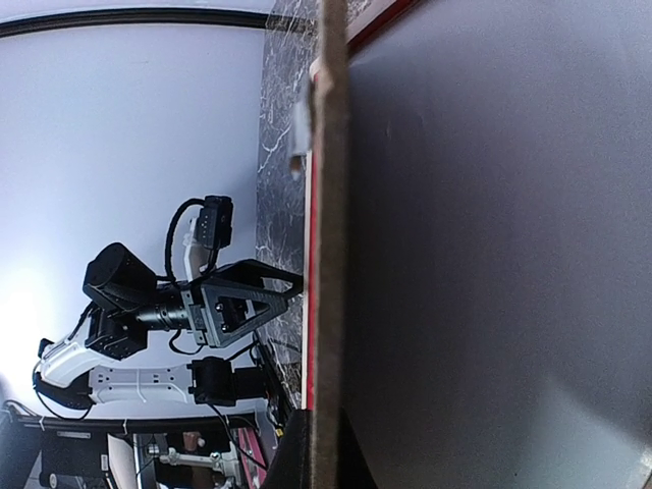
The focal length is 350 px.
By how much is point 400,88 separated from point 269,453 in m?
0.740

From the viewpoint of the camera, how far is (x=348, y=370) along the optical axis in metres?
0.298

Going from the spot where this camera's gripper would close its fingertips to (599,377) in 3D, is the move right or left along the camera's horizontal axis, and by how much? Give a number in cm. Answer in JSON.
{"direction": "right", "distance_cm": 10.0}

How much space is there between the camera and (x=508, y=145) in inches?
5.18

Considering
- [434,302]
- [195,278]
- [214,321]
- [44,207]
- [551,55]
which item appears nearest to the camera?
[551,55]

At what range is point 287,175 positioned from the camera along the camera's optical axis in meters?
0.486

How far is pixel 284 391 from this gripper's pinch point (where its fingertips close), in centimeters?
48.0

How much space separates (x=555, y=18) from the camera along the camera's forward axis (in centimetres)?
9.6

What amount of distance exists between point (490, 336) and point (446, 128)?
10.8 cm

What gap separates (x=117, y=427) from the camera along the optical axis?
28.91 inches

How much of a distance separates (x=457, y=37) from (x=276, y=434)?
635 mm

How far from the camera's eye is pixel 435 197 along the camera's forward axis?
184mm

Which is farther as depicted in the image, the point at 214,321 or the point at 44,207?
the point at 44,207

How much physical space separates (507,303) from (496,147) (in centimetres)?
6.9

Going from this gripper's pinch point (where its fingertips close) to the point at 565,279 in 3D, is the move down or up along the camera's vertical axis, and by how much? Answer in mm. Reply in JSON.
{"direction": "up", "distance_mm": 39}

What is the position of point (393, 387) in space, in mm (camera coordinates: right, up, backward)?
(54, -99, -226)

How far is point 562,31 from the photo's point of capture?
0.309 ft

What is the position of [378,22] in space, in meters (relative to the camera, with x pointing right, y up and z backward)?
(0.047, 0.170, -0.228)

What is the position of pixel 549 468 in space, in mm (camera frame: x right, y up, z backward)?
(96, -92, -101)

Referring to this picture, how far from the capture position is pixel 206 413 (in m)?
0.814

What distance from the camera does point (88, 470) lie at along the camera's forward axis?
2.454ft

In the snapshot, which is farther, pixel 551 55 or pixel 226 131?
pixel 226 131

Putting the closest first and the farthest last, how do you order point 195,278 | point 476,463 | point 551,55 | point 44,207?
point 551,55
point 476,463
point 195,278
point 44,207

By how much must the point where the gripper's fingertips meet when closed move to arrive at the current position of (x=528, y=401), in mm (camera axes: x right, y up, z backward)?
(89, -15, -26)

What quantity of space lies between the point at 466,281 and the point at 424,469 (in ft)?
0.416

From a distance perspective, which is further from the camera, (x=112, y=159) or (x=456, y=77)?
(x=112, y=159)

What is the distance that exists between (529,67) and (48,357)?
2.149 ft
